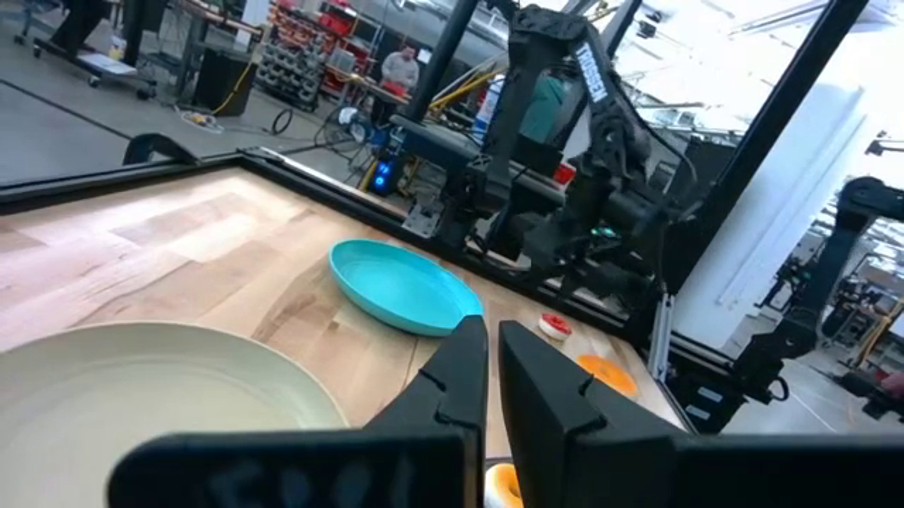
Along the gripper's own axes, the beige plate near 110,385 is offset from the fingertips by 19.3 cm left, 9.0 cm down and 10.4 cm forward.
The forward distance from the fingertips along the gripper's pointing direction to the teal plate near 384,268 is 38.3 cm.
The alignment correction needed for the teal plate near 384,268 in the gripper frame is 9.2 cm left and 13.1 cm down.
